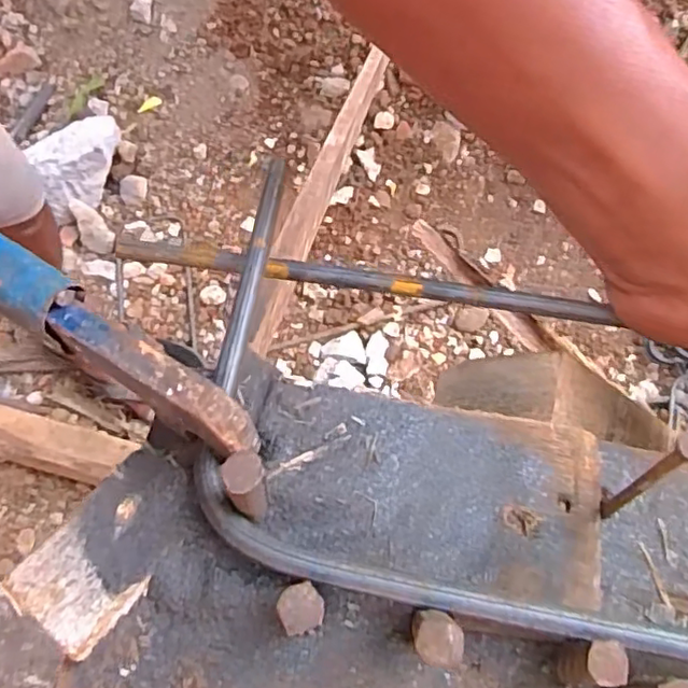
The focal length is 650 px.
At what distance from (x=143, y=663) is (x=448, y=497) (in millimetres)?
95

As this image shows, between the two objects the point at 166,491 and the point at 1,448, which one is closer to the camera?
the point at 166,491

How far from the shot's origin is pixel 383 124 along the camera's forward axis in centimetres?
104.9

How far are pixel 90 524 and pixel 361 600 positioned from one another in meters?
0.080

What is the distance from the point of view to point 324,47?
1041mm

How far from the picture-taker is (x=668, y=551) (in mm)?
192

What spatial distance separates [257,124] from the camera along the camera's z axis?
1.071 meters

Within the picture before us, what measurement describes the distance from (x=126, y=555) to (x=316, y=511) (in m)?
0.054

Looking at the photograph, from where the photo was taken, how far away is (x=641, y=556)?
191 millimetres

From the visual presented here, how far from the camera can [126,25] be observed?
1054 millimetres

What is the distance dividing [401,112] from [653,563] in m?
0.972

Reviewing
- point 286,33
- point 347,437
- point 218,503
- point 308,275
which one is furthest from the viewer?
point 286,33

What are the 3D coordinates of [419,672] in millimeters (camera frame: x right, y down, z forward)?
(20, 88, 178)

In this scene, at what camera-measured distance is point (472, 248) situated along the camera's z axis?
40.17 inches

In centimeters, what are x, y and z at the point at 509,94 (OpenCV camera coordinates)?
(4.9, -7.4, 19.0)

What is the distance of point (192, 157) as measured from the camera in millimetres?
1070

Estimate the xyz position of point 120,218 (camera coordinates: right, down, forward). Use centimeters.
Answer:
(-35.8, -20.2, 105.9)

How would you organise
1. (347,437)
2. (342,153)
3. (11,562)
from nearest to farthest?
(347,437)
(342,153)
(11,562)

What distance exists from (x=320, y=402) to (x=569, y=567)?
0.286 ft

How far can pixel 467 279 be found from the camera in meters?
0.437

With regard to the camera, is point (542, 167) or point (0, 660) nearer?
point (542, 167)

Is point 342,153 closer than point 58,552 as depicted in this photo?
No

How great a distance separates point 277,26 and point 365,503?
1018 millimetres
